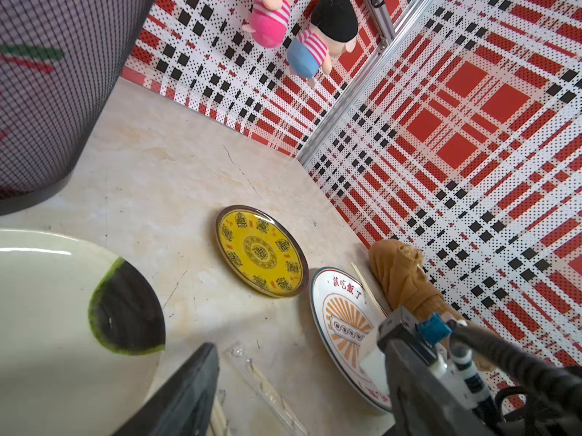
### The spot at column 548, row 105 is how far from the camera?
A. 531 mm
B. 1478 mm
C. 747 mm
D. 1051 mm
A

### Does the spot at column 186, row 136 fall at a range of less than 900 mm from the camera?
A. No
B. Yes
B

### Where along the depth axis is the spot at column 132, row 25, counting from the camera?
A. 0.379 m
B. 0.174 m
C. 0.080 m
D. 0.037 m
B

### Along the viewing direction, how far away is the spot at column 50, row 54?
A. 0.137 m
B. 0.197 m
A

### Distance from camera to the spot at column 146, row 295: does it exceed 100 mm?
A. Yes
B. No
A

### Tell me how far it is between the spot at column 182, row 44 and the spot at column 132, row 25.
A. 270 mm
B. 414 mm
B

